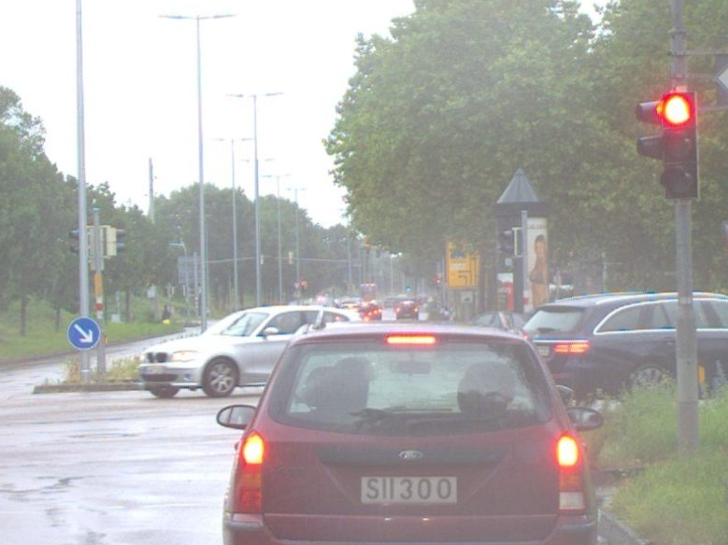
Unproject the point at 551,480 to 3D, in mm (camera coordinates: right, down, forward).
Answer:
(808, 887, 13741)

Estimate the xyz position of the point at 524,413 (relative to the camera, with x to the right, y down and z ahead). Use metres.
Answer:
(0.73, 0.64, 14.56)

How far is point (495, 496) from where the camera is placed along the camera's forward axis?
537 inches

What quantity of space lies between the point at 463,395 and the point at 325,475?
817 mm

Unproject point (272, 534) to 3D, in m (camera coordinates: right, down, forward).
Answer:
(-0.39, 1.12, 13.78)

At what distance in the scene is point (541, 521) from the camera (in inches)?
544

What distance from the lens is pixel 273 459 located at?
1371 cm

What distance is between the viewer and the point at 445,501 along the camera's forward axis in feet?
45.0

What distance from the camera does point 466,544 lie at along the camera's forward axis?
1374cm

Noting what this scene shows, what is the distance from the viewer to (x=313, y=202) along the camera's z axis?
1448cm

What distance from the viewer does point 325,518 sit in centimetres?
1376

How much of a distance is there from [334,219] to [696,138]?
1699 mm

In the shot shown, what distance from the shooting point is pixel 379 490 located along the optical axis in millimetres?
13728

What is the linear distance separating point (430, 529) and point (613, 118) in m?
2.19

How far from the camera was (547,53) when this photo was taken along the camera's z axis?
1465cm

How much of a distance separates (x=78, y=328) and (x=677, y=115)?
44507 mm

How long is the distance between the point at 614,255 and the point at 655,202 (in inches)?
12.4

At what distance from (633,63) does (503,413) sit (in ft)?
5.56
